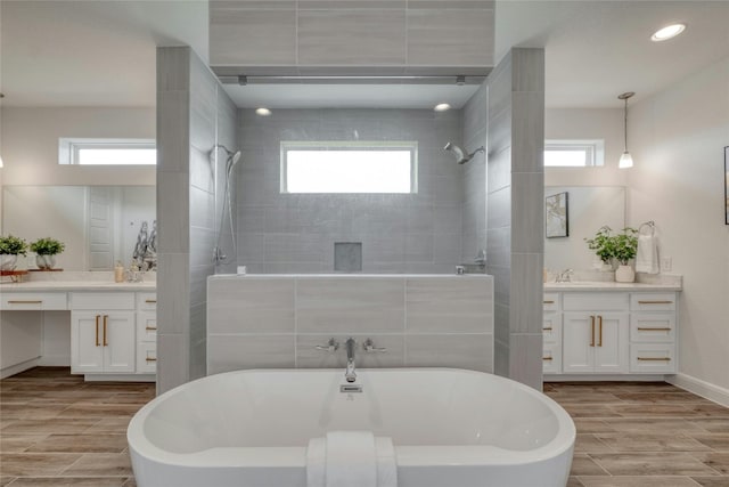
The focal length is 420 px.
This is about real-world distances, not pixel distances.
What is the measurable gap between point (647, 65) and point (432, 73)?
1.89 m

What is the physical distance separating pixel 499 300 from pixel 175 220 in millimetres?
2047

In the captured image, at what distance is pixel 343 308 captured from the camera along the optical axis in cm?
212

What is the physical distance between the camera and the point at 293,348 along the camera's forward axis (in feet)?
6.91

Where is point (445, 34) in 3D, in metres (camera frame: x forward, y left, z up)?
(2.13, -0.42, 1.07)

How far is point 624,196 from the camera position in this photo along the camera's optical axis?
3.92 meters

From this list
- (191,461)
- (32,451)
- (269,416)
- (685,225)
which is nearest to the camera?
(191,461)

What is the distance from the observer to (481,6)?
212cm

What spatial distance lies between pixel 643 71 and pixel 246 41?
2.86 metres

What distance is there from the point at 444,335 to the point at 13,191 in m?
4.20

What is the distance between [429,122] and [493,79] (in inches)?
27.0

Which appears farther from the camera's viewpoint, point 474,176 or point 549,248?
point 549,248

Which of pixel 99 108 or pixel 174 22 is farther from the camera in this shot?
pixel 99 108

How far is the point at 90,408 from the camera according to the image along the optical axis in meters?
2.87

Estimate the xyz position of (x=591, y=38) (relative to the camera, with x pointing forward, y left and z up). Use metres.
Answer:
(2.54, -1.39, 1.25)

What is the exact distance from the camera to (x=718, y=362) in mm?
3027

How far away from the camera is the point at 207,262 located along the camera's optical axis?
8.41 ft

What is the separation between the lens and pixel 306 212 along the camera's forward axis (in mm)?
2332

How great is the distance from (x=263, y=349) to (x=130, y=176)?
2683mm

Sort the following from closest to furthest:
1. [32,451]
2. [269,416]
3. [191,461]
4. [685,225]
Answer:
[191,461], [269,416], [32,451], [685,225]

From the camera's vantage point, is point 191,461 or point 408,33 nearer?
point 191,461

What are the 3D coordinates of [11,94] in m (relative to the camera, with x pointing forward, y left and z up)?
(3.52, 2.99, 1.26)

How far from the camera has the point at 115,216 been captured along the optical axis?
381 cm
